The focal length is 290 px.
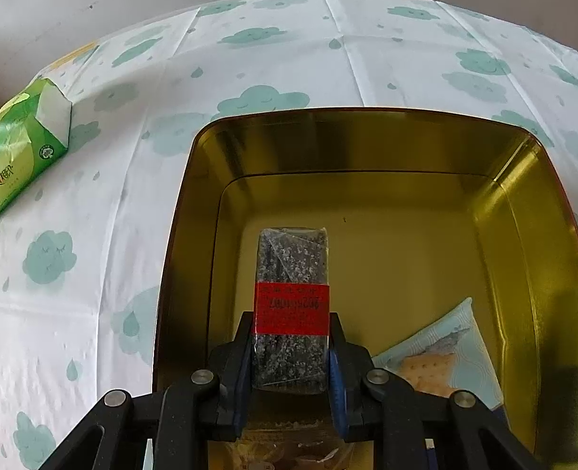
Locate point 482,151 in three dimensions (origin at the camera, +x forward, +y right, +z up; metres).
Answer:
(0.129, 0.104, 0.046)

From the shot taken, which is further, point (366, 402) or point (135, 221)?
point (135, 221)

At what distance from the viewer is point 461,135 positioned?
4.82 inches

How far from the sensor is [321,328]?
0.094m

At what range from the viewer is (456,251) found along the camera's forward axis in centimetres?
13.8

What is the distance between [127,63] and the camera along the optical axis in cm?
26.2

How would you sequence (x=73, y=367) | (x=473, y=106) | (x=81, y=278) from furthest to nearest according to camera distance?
1. (x=473, y=106)
2. (x=81, y=278)
3. (x=73, y=367)

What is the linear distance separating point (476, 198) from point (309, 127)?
4.28 inches

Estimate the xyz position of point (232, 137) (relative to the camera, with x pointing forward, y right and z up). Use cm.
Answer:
(12.9, -2.6, 4.5)

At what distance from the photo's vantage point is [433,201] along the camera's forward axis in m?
0.151

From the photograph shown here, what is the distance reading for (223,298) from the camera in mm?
139

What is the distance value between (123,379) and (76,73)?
0.410m

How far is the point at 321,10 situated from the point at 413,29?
107mm

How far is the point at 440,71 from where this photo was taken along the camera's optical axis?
0.663 ft

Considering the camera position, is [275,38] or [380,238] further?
[275,38]

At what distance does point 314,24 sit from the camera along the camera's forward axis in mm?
247

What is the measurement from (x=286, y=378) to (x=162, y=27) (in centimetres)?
42.5

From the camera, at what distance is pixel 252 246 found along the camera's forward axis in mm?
150

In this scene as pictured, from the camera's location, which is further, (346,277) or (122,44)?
(122,44)

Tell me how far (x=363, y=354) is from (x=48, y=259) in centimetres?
21.7

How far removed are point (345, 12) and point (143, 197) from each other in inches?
11.43

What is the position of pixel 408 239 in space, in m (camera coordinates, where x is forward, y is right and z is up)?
(0.144, 0.062, -0.002)

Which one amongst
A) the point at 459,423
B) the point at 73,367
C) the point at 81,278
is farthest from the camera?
the point at 81,278
